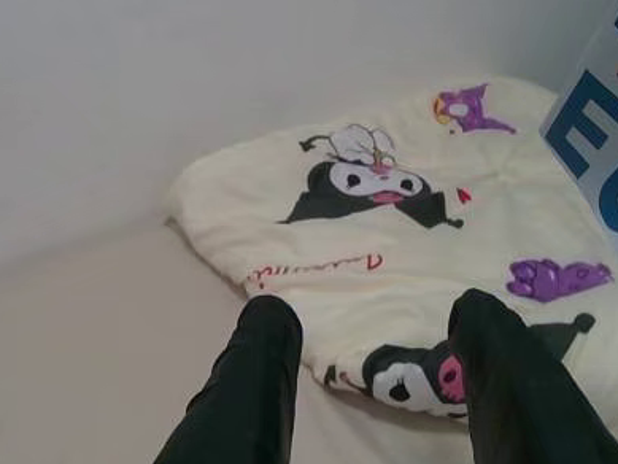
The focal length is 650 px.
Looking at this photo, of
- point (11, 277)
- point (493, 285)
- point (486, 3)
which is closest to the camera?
point (493, 285)

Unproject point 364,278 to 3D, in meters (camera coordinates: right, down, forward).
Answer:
(0.055, 0.047, 0.652)

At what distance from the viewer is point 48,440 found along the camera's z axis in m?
0.591

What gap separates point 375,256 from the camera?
68.0 centimetres

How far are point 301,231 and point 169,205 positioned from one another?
0.668 feet

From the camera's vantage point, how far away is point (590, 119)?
0.891 feet

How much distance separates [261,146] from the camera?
0.844 meters

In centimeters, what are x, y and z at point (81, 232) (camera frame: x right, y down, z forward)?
(-28.9, 0.1, 83.7)

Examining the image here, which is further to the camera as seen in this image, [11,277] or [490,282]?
[11,277]

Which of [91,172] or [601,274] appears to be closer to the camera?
[601,274]

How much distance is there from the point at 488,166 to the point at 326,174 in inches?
8.41

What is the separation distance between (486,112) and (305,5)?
29.9cm

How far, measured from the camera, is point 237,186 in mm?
801

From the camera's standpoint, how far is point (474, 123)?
2.995 ft

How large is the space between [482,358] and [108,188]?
79.1cm

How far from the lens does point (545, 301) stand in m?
0.615

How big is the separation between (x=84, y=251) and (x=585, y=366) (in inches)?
23.76

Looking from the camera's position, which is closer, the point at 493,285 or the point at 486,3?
the point at 493,285

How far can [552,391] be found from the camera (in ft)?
0.250

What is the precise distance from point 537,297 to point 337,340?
19.9 centimetres

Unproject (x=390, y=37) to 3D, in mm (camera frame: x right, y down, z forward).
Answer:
(116, -279, 928)

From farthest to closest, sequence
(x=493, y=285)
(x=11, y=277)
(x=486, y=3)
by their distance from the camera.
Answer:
1. (x=486, y=3)
2. (x=11, y=277)
3. (x=493, y=285)

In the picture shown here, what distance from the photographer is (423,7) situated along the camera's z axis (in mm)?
933
